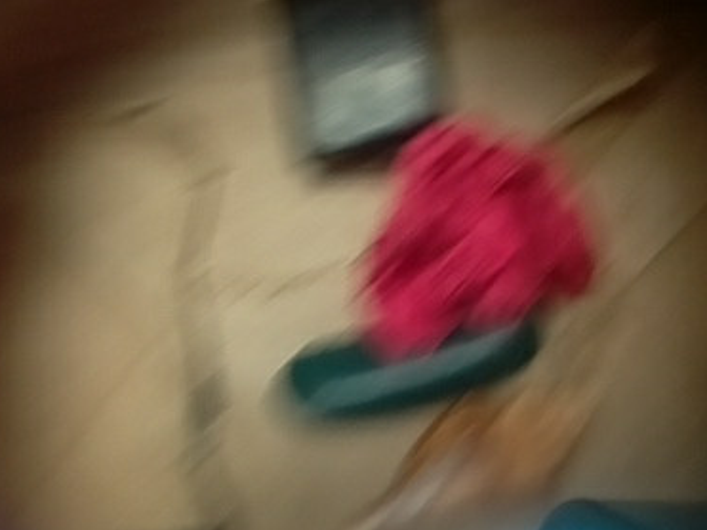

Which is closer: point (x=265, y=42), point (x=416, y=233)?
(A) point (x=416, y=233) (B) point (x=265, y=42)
A
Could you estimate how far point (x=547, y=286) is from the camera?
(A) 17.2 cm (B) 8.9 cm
A
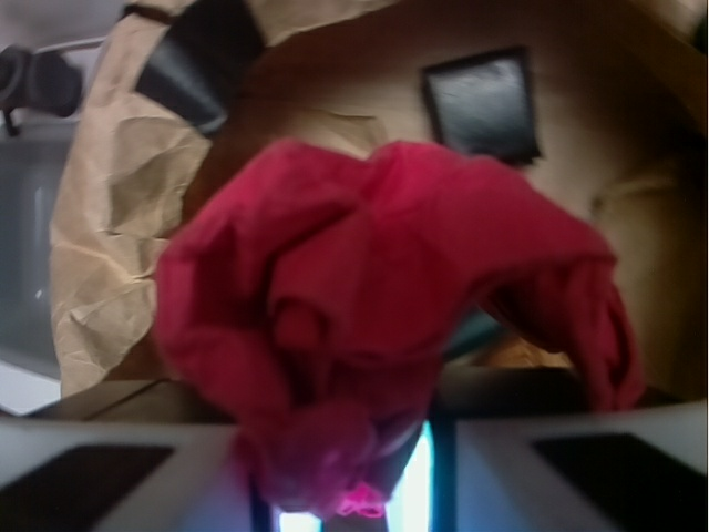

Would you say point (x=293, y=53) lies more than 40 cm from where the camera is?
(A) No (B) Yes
A
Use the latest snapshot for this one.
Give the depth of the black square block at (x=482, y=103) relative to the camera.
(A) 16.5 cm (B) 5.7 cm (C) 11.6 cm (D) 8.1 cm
A
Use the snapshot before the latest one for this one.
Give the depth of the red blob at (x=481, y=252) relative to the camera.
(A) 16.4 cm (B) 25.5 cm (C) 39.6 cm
A
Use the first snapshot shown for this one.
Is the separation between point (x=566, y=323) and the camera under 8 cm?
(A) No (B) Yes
A
